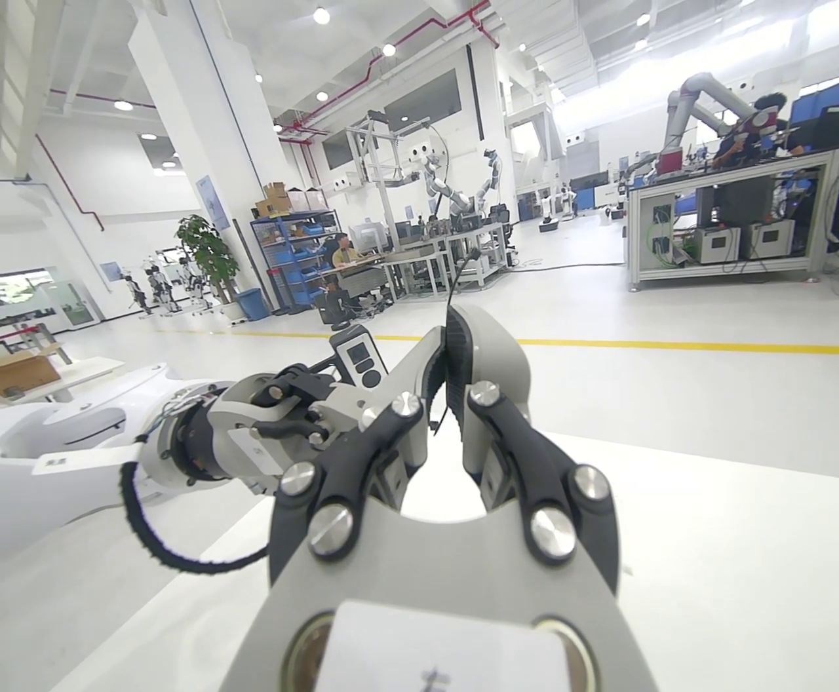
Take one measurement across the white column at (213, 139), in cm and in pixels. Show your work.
Actual size: about 126.4 cm
Opposite edges: (179, 155), (269, 115)
Apparent size = sqrt((269 - 179)^2 + (155 - 115)^2) = 98 px
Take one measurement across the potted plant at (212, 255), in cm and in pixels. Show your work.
Actual size: about 49.4 cm
Opposite edges: (198, 266), (227, 246)
Apparent size = sqrt((227 - 198)^2 + (266 - 246)^2) = 35 px
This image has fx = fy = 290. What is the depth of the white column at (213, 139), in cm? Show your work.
Depth = focal length * actual size / apparent size = 290 * 126.4 / 98 = 374.0 cm
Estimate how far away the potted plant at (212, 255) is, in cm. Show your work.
Depth = focal length * actual size / apparent size = 290 * 49.4 / 35 = 409.3 cm
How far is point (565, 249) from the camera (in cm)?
497.4
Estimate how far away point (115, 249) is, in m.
5.666
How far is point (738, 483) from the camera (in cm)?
35.8
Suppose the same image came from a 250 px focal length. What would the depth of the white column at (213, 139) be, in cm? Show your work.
Depth = focal length * actual size / apparent size = 250 * 126.4 / 98 = 322.4 cm
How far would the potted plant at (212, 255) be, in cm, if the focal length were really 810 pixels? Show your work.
Depth = focal length * actual size / apparent size = 810 * 49.4 / 35 = 1143.3 cm
